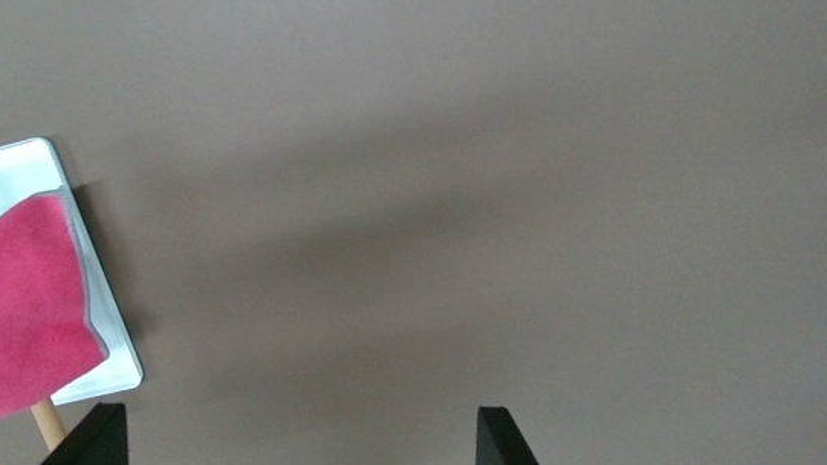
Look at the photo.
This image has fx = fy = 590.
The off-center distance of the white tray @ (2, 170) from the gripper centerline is 10.9 in to the left.
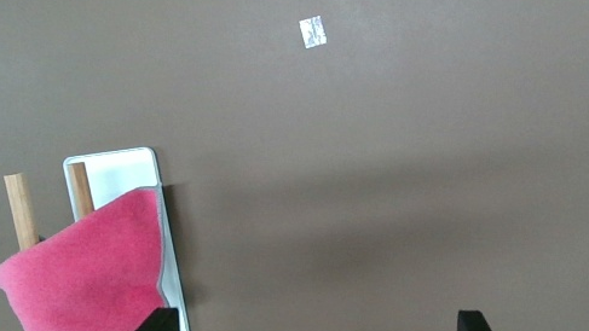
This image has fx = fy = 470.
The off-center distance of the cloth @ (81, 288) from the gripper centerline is 9.5 in to the left.
